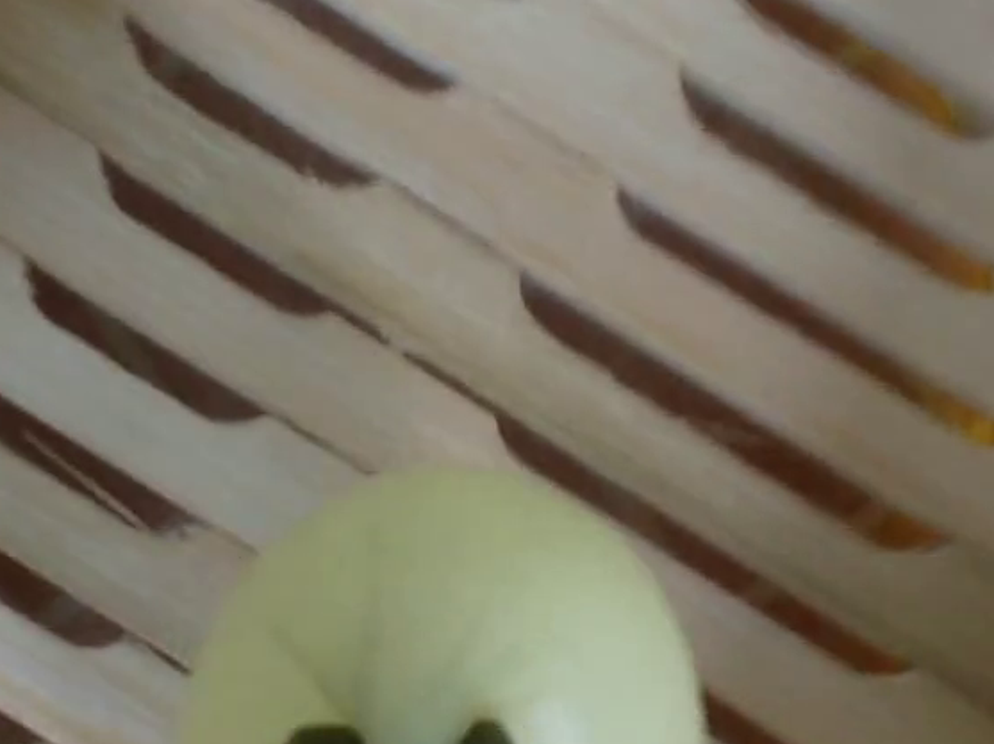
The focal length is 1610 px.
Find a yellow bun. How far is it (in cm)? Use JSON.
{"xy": [457, 607], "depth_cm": 11.8}
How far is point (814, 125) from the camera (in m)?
0.18
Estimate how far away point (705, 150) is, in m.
0.18
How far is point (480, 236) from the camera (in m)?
0.18
